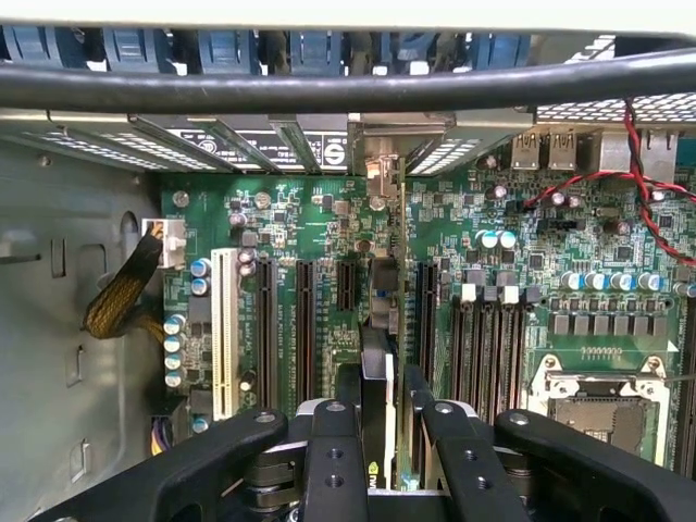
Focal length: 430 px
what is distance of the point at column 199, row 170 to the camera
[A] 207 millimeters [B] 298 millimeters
[A] 207 millimeters
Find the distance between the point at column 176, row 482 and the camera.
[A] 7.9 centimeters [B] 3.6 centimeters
[A] 7.9 centimeters
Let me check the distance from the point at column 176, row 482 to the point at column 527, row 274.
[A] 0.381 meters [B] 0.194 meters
[B] 0.194 meters
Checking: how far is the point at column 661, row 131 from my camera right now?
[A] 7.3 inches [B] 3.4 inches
[A] 7.3 inches
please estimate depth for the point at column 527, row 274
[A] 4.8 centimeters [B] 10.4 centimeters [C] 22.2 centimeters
[C] 22.2 centimeters
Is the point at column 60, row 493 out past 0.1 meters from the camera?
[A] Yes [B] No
[A] Yes
